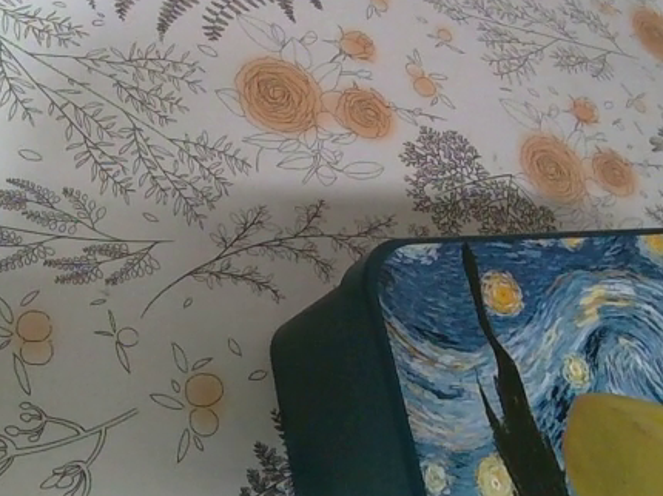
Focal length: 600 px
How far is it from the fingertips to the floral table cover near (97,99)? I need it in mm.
Estimated at 169 mm.
